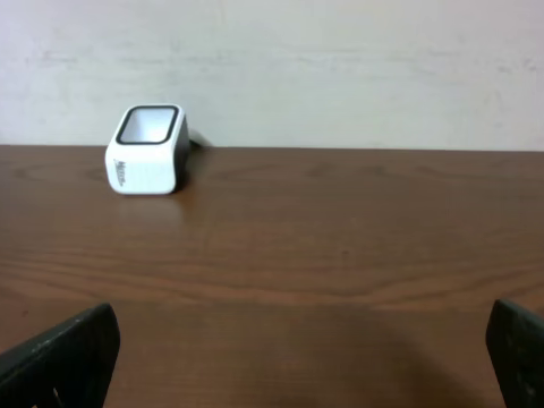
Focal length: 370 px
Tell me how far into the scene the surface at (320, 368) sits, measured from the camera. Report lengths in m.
0.270 m

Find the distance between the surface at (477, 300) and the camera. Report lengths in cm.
31.1 cm

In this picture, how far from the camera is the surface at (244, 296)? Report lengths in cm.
33.9 cm

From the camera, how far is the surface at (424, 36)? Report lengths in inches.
20.1 in

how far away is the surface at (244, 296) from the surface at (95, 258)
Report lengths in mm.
175 mm

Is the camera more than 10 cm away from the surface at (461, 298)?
Yep

